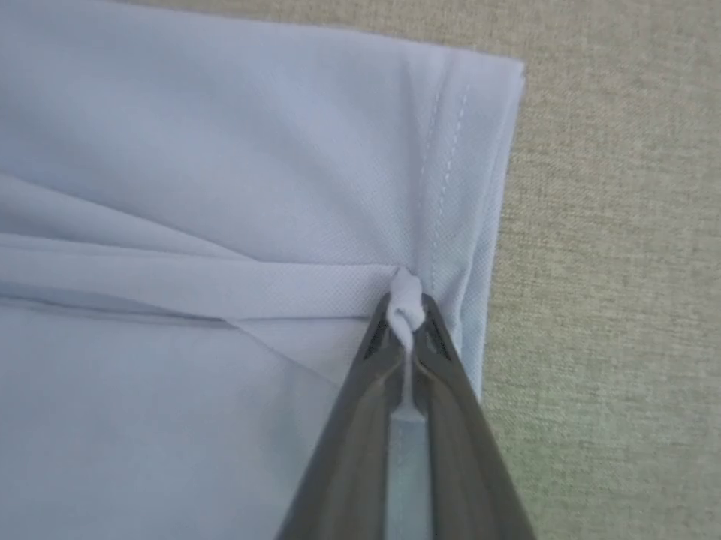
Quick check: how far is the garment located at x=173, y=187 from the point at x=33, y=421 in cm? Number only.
8.6
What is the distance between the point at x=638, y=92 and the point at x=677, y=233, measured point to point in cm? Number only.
4.2
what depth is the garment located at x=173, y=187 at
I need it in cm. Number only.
11.3
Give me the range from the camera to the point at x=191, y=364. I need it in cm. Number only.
11.4
